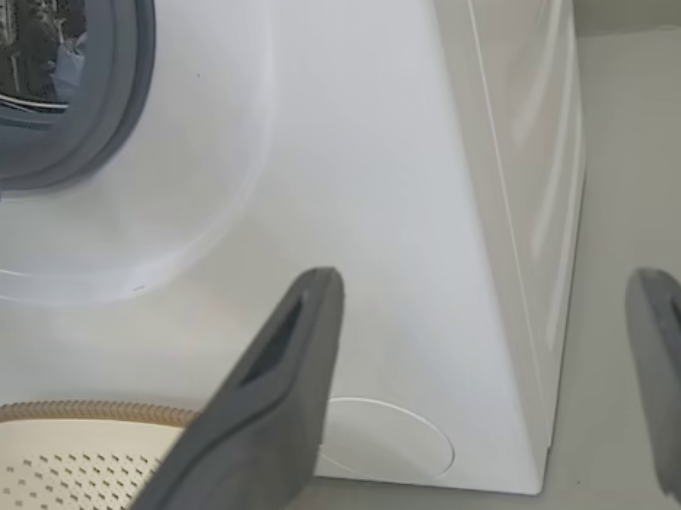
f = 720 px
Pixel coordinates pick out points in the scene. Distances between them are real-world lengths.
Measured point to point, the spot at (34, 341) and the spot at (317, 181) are 28.9 centimeters apart.
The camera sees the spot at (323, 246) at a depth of 38.3 centimeters.
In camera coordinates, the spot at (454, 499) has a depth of 53.9 centimeters.
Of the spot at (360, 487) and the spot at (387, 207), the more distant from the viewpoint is the spot at (360, 487).
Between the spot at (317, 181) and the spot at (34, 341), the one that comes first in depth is the spot at (317, 181).
